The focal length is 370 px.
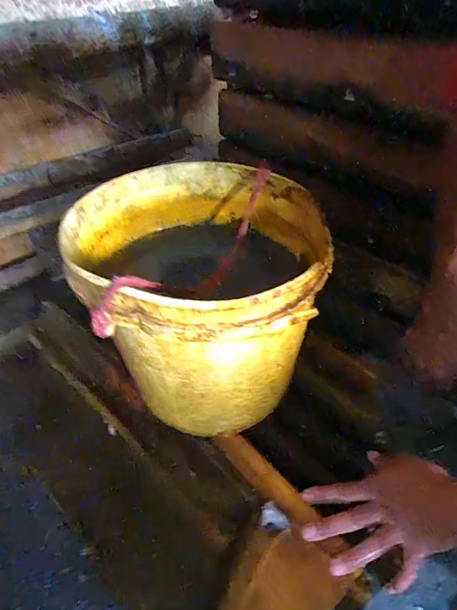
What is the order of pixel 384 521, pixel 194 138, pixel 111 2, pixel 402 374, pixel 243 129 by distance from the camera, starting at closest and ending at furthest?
pixel 384 521 < pixel 402 374 < pixel 243 129 < pixel 111 2 < pixel 194 138

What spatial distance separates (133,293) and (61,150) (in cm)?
104.3

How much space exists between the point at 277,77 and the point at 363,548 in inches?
25.76

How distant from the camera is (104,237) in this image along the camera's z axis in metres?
0.434

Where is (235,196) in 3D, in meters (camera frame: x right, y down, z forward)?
(0.008, -0.137, 0.463)

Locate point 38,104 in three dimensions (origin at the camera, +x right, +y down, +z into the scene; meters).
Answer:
(-0.503, -0.529, 0.967)

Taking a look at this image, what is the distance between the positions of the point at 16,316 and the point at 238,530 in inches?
42.51

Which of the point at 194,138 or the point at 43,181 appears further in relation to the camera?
the point at 194,138

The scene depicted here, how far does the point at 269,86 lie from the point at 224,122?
9.4cm

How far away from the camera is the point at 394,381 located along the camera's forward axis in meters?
0.490

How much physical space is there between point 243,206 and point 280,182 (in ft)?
0.225

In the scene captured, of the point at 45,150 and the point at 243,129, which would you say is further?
the point at 45,150

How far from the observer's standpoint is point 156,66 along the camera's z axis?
91.5 cm

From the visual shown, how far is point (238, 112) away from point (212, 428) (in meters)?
0.514

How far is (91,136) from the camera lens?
1.154m

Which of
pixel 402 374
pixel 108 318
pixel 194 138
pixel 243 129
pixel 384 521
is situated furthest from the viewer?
pixel 194 138

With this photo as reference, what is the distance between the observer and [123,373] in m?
0.588

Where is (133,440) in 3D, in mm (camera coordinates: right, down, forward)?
(-140, 199, 538)

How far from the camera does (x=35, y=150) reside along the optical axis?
1.056m

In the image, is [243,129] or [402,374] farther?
[243,129]

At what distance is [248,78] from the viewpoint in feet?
1.944

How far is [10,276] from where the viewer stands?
1128 millimetres

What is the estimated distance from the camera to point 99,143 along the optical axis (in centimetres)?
119.5
